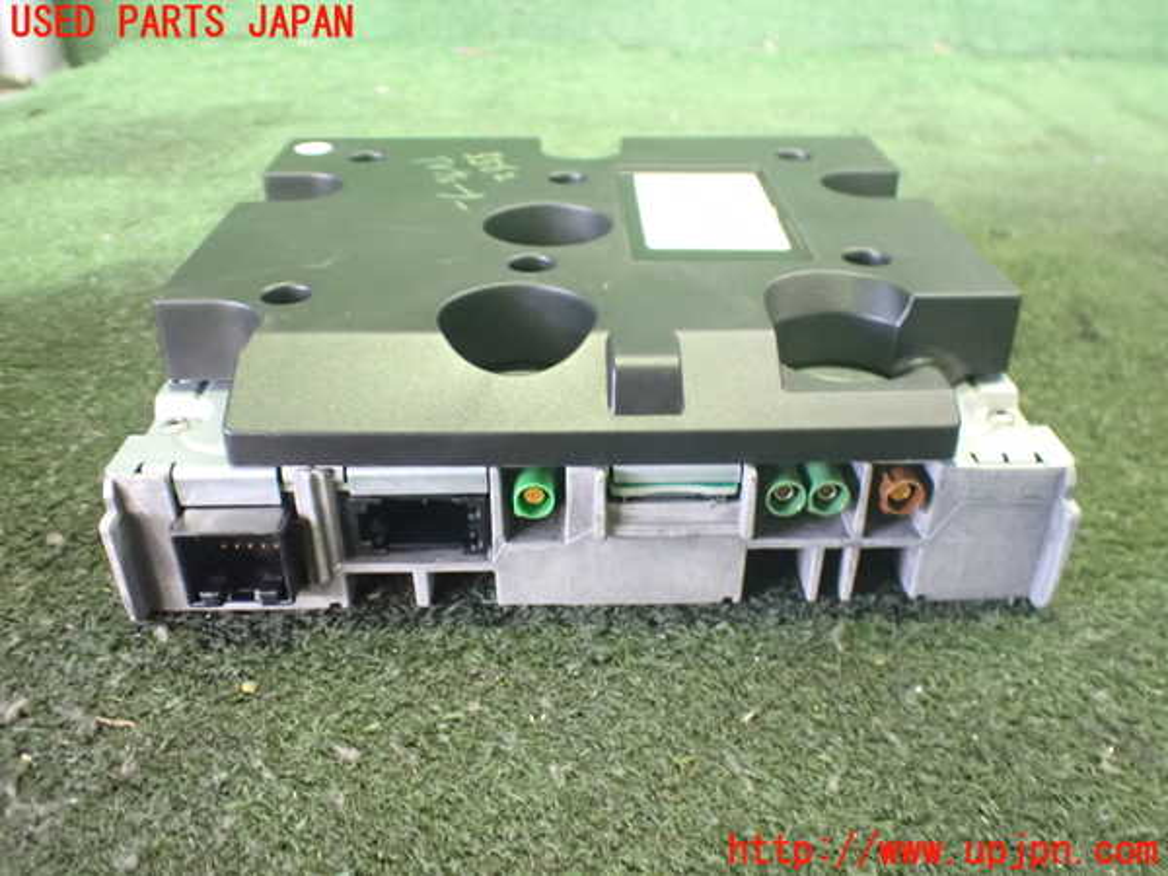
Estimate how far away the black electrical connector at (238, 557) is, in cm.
20.3
